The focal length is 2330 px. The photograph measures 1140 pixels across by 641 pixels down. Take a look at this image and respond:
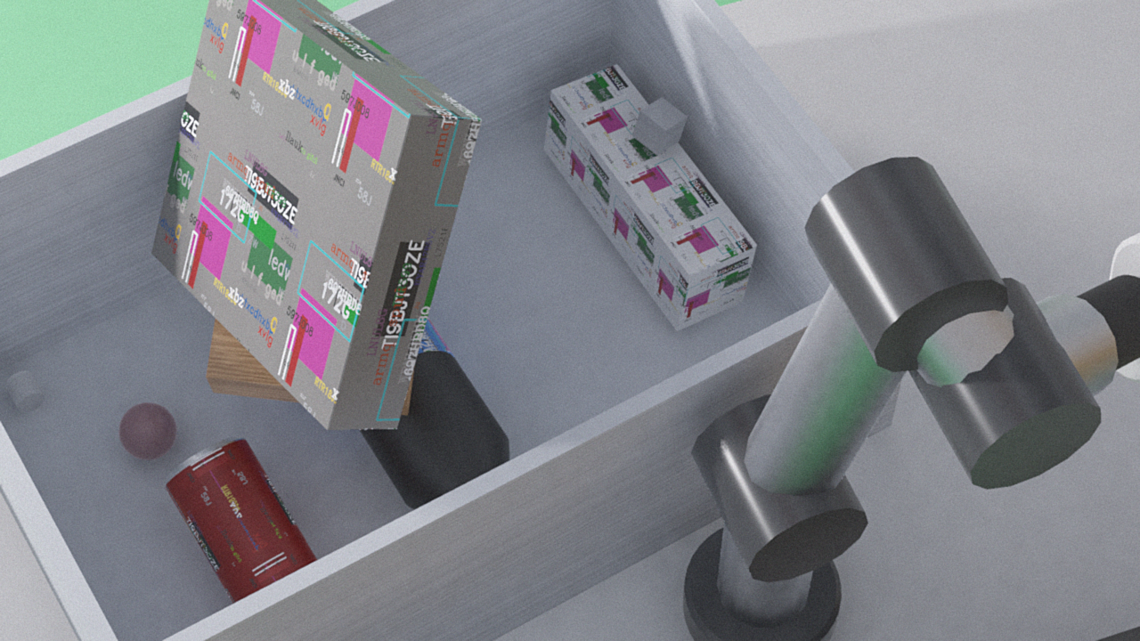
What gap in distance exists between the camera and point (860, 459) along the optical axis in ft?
5.716

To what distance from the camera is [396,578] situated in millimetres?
1503

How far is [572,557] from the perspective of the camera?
1627mm

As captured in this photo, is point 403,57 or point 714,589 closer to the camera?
point 714,589

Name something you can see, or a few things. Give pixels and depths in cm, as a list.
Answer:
- can [238, 517]: 162.0 cm
- box [648, 199]: 177.1 cm

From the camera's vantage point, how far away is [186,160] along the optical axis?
1641 millimetres

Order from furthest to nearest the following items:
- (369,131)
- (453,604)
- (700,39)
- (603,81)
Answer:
(603,81) → (700,39) → (453,604) → (369,131)

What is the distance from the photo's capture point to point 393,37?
173.0 cm

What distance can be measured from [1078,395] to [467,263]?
63.8 centimetres

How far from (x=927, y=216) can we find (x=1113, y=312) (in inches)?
6.33

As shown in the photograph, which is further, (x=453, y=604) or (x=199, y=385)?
(x=199, y=385)

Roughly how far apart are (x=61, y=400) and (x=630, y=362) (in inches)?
17.02

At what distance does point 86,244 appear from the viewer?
1721mm

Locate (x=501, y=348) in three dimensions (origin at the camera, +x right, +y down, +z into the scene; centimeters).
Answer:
(-5.2, 2.2, 179.2)

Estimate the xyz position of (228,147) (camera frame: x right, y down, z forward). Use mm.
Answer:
(-233, -118, 1593)

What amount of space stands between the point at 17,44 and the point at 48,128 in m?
0.153

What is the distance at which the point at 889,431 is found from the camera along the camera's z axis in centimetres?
175.5

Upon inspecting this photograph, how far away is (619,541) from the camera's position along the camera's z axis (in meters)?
1.650
